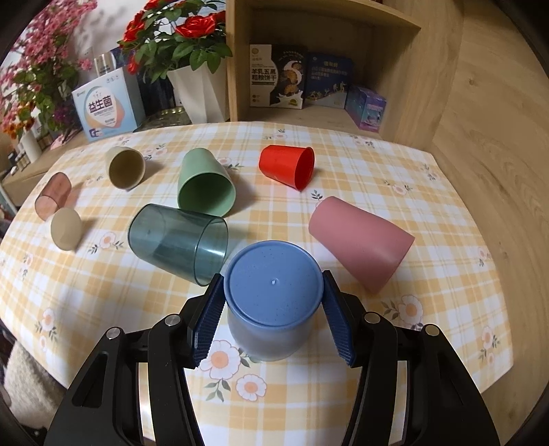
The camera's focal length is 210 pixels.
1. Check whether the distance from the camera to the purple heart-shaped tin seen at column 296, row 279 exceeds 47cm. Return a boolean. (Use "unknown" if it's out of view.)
unknown
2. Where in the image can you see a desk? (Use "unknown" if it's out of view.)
column 429, row 192
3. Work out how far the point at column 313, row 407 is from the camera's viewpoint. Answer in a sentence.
The point at column 313, row 407 sits about 13.5cm away.
